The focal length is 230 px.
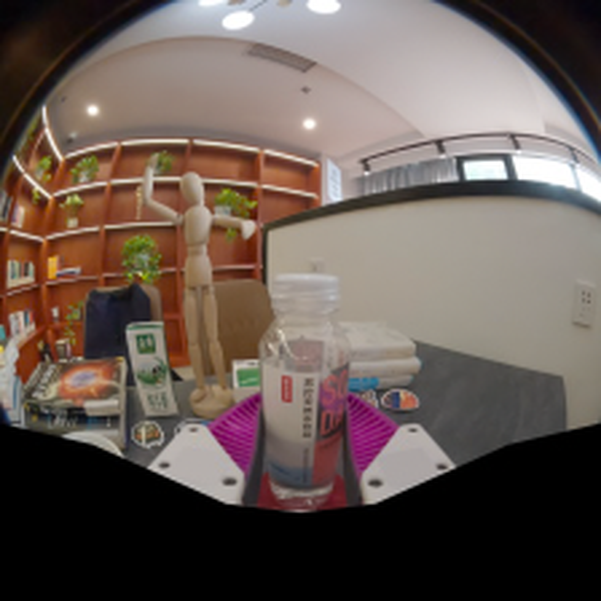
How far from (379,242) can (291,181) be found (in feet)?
7.708

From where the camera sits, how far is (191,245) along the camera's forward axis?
26.5 centimetres

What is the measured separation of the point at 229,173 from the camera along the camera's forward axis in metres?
2.193

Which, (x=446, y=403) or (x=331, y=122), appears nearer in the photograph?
(x=446, y=403)

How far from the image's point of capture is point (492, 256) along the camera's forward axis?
0.402 meters

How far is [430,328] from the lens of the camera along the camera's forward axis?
22.09 inches

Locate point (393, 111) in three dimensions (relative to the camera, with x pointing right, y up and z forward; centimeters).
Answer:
(87.6, 180.7, 155.0)

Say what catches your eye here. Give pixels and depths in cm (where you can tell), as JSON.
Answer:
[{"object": "clear plastic water bottle", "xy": [301, 403]}, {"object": "worktop", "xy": [484, 398], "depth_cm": 27.0}, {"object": "light partition wall", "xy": [457, 269], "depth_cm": 48.8}]

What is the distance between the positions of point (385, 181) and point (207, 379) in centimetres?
298.4

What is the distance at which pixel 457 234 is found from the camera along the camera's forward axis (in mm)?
475

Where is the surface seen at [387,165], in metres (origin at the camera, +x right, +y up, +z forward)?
(1.058, 1.657, 2.409)

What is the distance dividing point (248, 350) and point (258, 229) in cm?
169.2

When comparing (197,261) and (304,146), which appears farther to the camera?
(304,146)

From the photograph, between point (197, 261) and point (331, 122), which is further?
point (331, 122)

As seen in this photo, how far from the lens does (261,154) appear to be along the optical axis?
7.080 ft

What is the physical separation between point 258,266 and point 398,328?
1.907 m

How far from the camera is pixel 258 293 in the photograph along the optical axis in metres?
1.006

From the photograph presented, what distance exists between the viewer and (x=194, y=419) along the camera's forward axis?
0.266 meters
